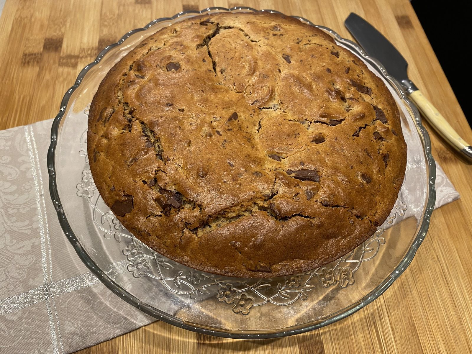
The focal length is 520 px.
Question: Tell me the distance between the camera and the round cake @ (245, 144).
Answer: Roughly 42.1 centimeters.

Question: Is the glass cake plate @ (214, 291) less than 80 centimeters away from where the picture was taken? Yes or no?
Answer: Yes.

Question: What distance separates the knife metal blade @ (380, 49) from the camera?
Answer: Roughly 58.2 centimeters.

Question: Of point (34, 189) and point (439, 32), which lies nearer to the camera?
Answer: Point (34, 189).

